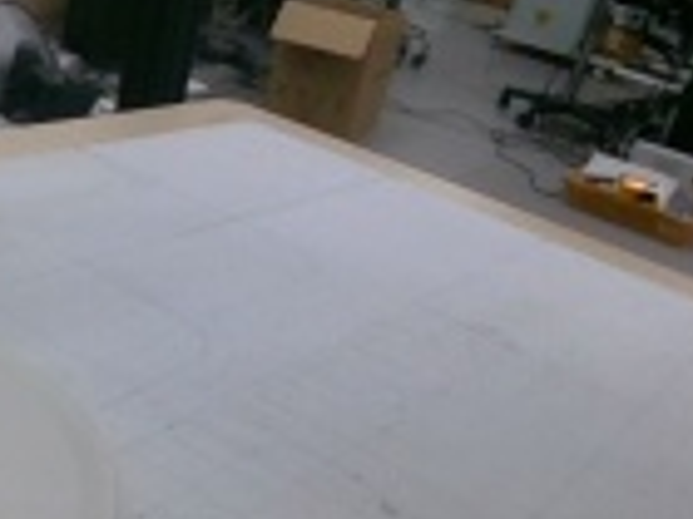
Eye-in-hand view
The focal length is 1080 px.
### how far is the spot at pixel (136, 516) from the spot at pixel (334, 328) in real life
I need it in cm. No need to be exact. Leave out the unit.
20

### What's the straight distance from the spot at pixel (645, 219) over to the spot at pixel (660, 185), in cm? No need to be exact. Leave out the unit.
14

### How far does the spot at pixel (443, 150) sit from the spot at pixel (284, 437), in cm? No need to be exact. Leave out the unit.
318

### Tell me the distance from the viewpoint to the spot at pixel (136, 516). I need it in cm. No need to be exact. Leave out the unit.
35

